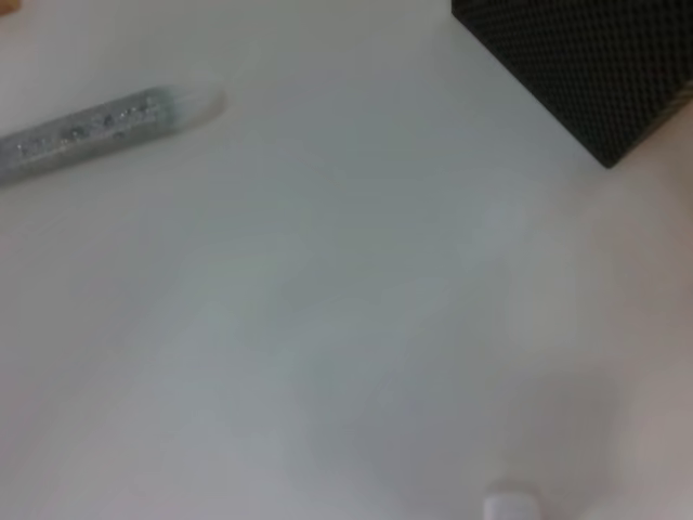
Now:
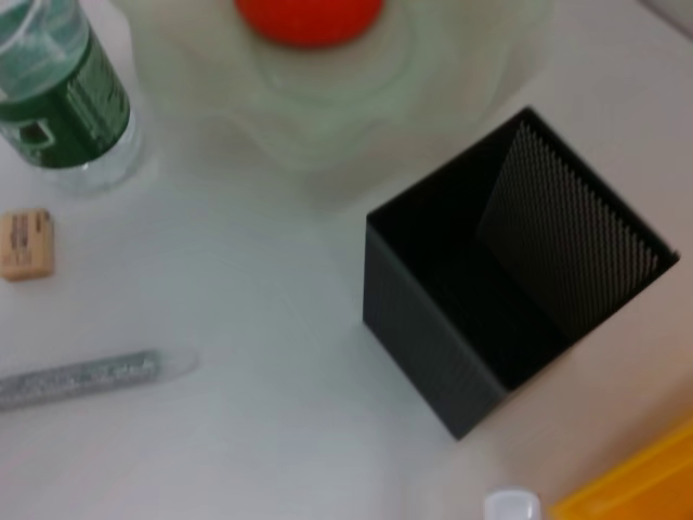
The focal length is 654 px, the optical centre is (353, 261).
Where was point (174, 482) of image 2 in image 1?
[217, 259]
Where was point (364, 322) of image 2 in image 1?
[454, 14]
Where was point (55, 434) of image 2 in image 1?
[59, 213]
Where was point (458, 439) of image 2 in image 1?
[609, 164]
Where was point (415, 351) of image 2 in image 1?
[544, 10]
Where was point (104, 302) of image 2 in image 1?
[89, 35]
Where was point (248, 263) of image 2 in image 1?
out of view
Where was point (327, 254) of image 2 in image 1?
out of view
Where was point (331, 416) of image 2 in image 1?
[417, 153]
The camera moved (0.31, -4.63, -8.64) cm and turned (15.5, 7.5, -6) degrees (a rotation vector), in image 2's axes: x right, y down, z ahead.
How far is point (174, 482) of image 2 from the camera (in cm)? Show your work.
Same point in image 1: (217, 259)
Lens distortion: small
With the camera's turn undone = (217, 259) rotated by (-15.5, -7.5, 6) degrees = (109, 423)
Disparity in x = 109 - 174 = -65 px
Pixels from centre = 109 - 353 = -244 px
Depth = (focal length * move right - pixels from centre * move ahead) / disparity = (654 * 0.31 - (-244) * (-8.64)) / (-65) = (202.74 - 2108.16) / (-65) = -1905.42 / (-65) = 29.3 cm
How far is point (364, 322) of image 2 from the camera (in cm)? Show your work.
Same point in image 1: (454, 14)
Lens distortion: small
With the camera's turn undone = (454, 14) rotated by (-15.5, -7.5, 6) degrees = (378, 210)
Disparity in y = 210 - 322 = -112 px
Pixels from centre = 210 - 261 = -51 px
Depth = (focal length * move down - pixels from centre * move ahead) / disparity = (654 * (-4.63) - (-51) * (-8.64)) / (-112) = (-3028.02 - 440.64) / (-112) = -3468.66 / (-112) = 31.0 cm
